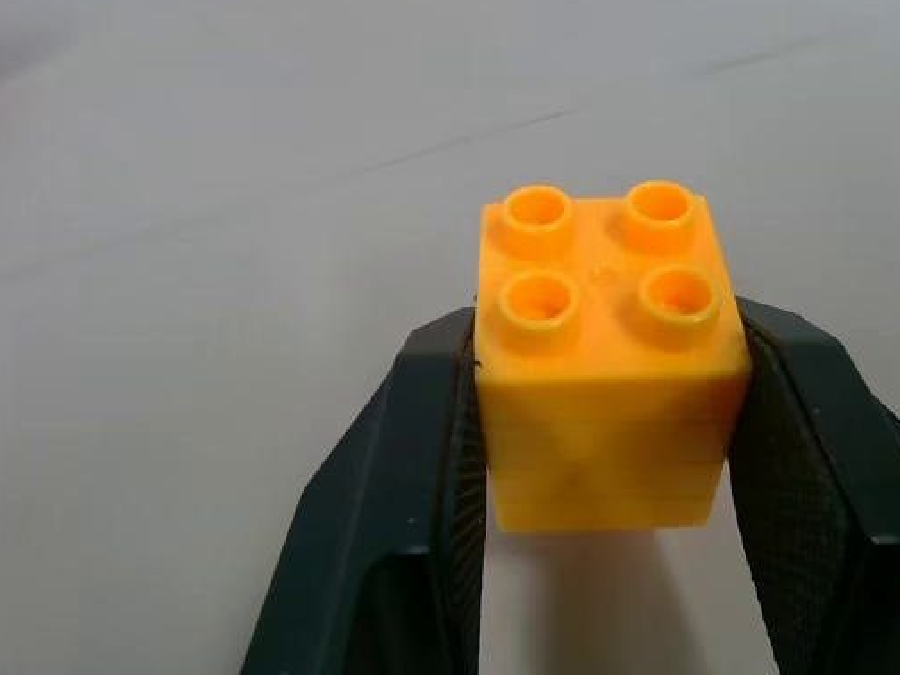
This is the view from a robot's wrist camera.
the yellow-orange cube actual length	5 centimetres
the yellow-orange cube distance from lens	8 centimetres
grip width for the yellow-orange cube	3 centimetres
